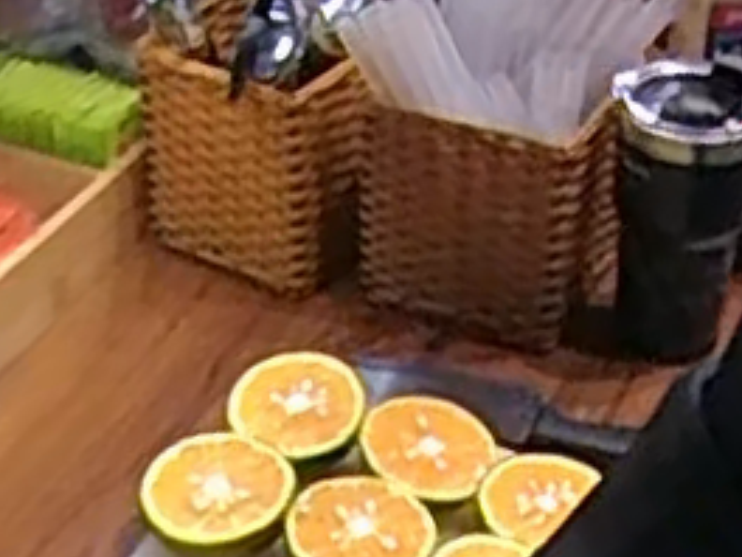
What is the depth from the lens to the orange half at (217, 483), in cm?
78.2
